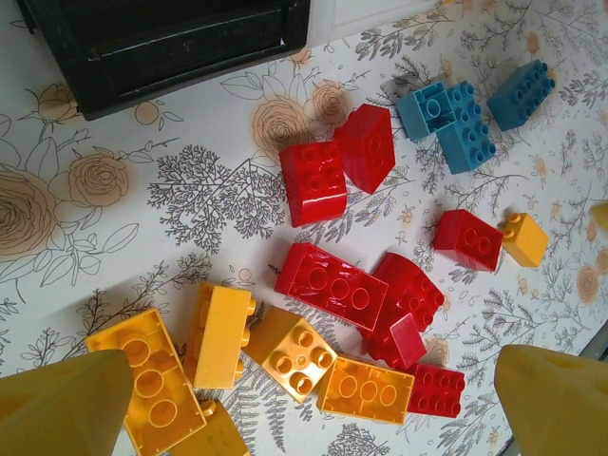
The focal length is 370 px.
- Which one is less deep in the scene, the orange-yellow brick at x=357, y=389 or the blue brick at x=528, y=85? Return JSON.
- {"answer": "orange-yellow brick"}
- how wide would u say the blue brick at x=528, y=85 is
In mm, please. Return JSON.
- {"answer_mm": 36}
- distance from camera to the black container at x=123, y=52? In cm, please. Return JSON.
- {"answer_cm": 14.9}
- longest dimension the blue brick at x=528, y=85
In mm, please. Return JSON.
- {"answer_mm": 62}
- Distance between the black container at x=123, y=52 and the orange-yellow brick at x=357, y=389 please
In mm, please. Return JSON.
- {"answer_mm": 213}
